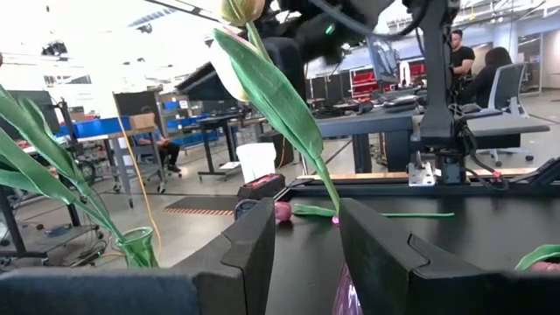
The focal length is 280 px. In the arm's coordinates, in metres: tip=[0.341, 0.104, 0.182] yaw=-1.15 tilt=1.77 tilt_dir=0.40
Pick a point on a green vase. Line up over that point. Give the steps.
Green vase: pixel (136, 248)
Spot straight below the gripper: below the picture
Offset right in the picture ≈ -0.165 m
Offset up in the picture ≈ 0.155 m
Picture right, in the arm's axes = (cos(yaw), sin(yaw)) = (cos(-1.15), sin(-1.15)) = (0.408, -0.913)
Picture up, in the arm's axes = (-sin(yaw), cos(yaw)) = (0.913, 0.408)
Move = offset right × picture right + offset up × picture up = -0.165 × (0.408, -0.913) + 0.155 × (0.913, 0.408) = (0.074, 0.214) m
Target = tip + move = (0.341, 0.104) + (0.074, 0.214) = (0.415, 0.318) m
Distance to move = √(0.074² + 0.214²) = 0.226 m
Lined up before the move (within 0.02 m)? 0.226 ≥ 0.02, so no
